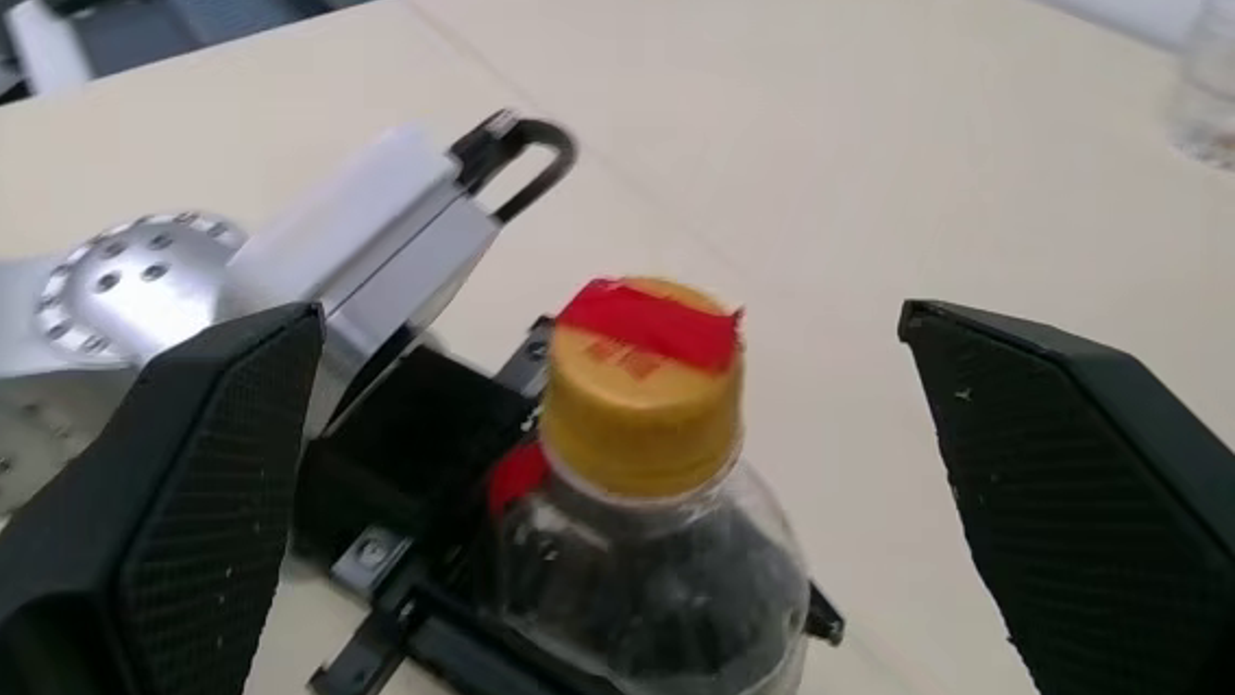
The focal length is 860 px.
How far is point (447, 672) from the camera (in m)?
0.15
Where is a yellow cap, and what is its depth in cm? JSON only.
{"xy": [637, 421], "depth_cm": 11.3}
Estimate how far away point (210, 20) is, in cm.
88.6
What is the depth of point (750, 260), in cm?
43.6
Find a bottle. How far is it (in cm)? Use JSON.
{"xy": [652, 565], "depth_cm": 13.4}
